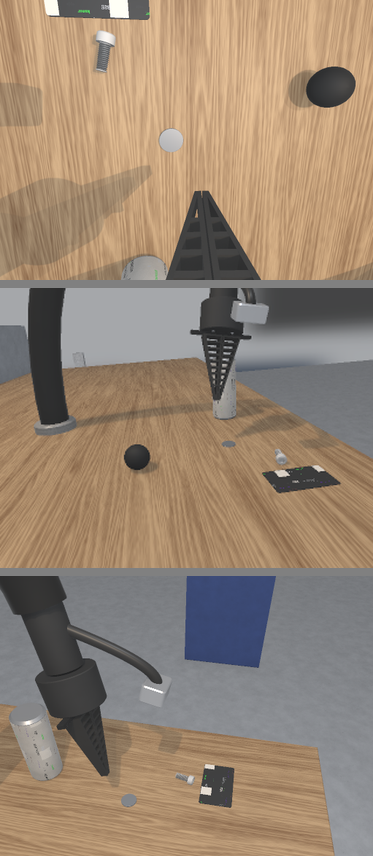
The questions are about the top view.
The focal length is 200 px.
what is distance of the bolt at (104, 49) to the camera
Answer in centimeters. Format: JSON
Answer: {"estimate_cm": 17.0}
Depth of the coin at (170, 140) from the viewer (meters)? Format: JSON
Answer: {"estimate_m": 0.205}
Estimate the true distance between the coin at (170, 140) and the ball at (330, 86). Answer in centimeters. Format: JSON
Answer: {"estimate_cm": 15.8}
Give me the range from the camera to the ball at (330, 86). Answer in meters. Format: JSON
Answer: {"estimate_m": 0.187}
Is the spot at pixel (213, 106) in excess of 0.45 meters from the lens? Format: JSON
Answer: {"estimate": false}
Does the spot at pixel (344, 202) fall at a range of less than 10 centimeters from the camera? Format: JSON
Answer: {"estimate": false}
